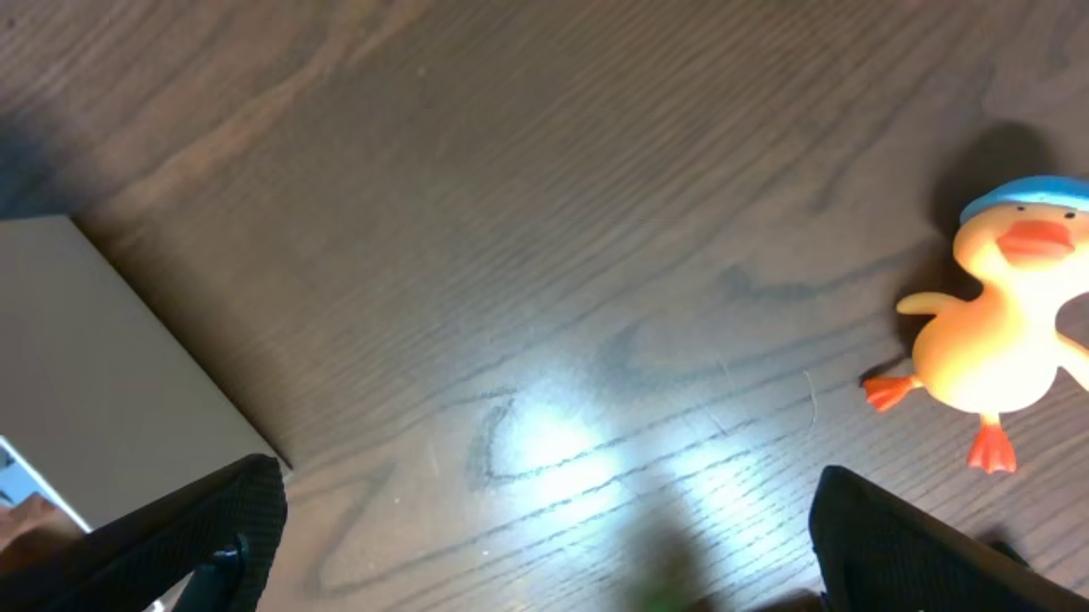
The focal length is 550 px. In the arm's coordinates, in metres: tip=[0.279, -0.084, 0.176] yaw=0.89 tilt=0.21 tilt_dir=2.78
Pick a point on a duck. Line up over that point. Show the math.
Duck: at (992, 351)
Where the gripper would land: (567, 288)
Error right in the image ~ 0.180 m
Error up in the image ~ -0.016 m
Image right, in the arm's axes = (cos(yaw), sin(yaw)) = (cos(0.89), sin(0.89)) = (0.629, 0.777)
Image up, in the arm's axes = (-sin(yaw), cos(yaw)) = (-0.777, 0.629)
Move = error right * image right + error up * image up = 0.180 * (0.629, 0.777) + (-0.016) * (-0.777, 0.629) = (0.126, 0.130) m
New position = tip + move = (0.279, -0.084) + (0.126, 0.130) = (0.405, 0.046) m
Length of the move = sqrt(0.126**2 + 0.130**2) = 0.181 m
Already lined up (within 0.02 m)? 0.181 >= 0.02, so no
